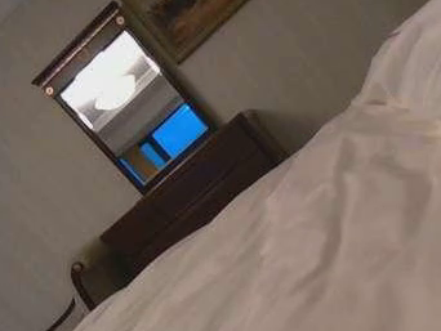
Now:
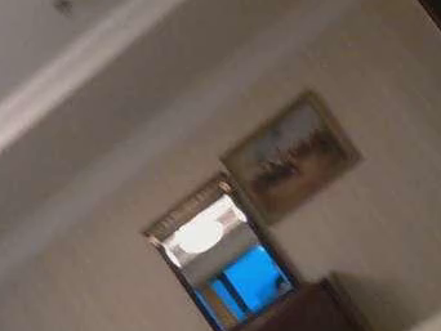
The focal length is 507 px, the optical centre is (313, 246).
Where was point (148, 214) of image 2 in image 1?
[38, 60]
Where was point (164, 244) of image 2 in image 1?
[63, 95]
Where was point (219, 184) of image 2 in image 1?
[116, 19]
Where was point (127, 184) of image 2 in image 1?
[3, 24]
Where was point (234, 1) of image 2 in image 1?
out of view
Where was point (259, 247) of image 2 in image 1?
[169, 89]
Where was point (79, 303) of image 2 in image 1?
out of view
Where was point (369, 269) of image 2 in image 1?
[290, 105]
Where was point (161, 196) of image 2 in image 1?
[48, 36]
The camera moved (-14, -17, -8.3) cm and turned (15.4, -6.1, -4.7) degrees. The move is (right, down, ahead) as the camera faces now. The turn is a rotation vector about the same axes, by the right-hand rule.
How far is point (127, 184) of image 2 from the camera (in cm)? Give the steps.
Same point in image 1: (3, 24)
Lens distortion: too large to triangulate
Estimated depth ≈ 366.8 cm
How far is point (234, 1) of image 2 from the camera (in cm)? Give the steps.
Same point in image 1: out of view, so can't triangulate
Estimated depth ≈ 296.1 cm
